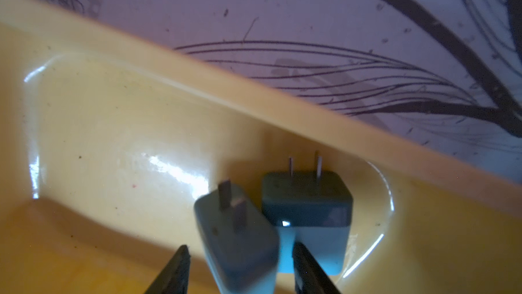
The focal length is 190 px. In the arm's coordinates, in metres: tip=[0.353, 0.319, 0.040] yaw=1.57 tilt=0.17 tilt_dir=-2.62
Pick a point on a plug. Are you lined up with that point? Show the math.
Plug: at (307, 199)
Spot straight below the gripper: (242, 257)
Offset right in the picture ≈ 0.029 m
Offset up in the picture ≈ 0.029 m
Picture right, in the arm's axes = (cos(yaw), sin(yaw)) = (cos(1.57), sin(1.57)) = (0.001, 1.000)
Picture up, in the arm's axes = (-sin(yaw), cos(yaw)) = (-1.000, 0.001)
Move = offset right × picture right + offset up × picture up = 0.029 × (0.001, 1.000) + 0.029 × (-1.000, 0.001) = (-0.029, 0.029) m
Target = tip + move = (0.353, 0.319) + (-0.029, 0.029) = (0.324, 0.348) m
Distance to move = √((-0.029)² + 0.029²) = 0.041 m
Lined up (within 0.02 m)? 0.041 ≥ 0.02, so no
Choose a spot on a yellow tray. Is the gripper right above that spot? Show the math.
Yellow tray: at (109, 128)
Spot straight below the gripper: (242, 257)
Offset right in the picture ≈ -0.081 m
Offset up in the picture ≈ 0.052 m
Picture right, in the arm's axes = (cos(yaw), sin(yaw)) = (cos(1.57), sin(1.57)) = (0.001, 1.000)
Picture up, in the arm's axes = (-sin(yaw), cos(yaw)) = (-1.000, 0.001)
Move = offset right × picture right + offset up × picture up = -0.081 × (0.001, 1.000) + 0.052 × (-1.000, 0.001) = (-0.052, -0.081) m
Target = tip + move = (0.353, 0.319) + (-0.052, -0.081) = (0.301, 0.238) m
Distance to move = √((-0.052)² + (-0.081)²) = 0.096 m
Lined up (within 0.02 m)? 0.096 ≥ 0.02, so no
